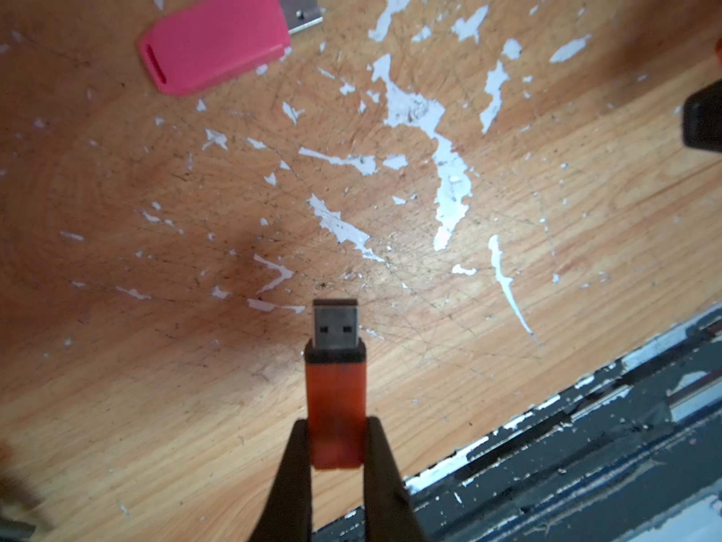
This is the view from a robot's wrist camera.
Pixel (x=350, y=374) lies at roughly 8.5 cm from the camera.
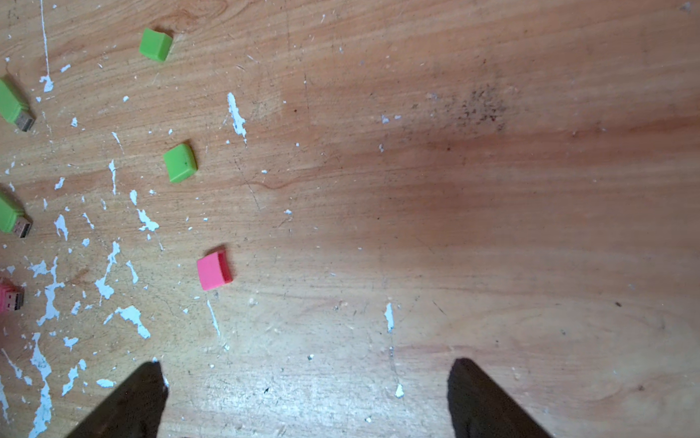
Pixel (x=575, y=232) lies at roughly 16.5 cm from the camera.
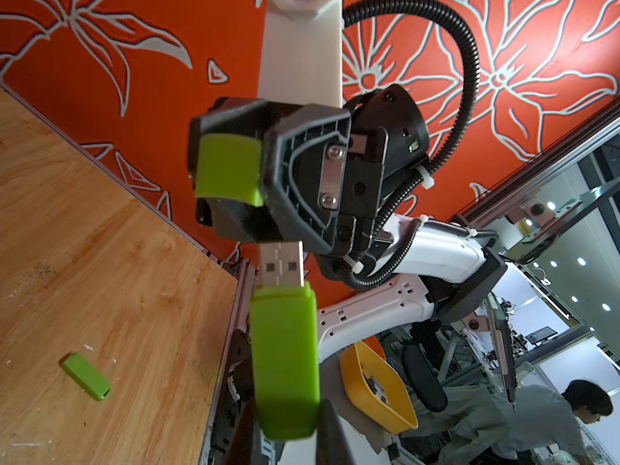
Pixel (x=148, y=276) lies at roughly 48.9 cm from the camera.
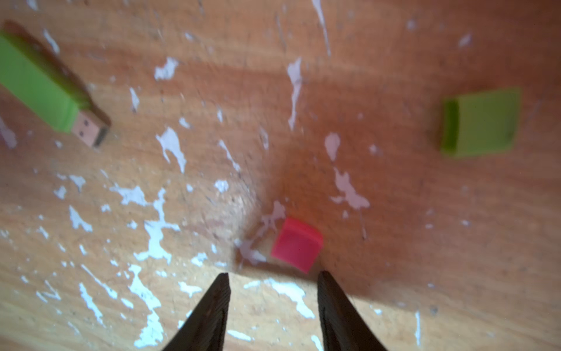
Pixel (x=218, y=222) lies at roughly 9.8 cm from the camera.
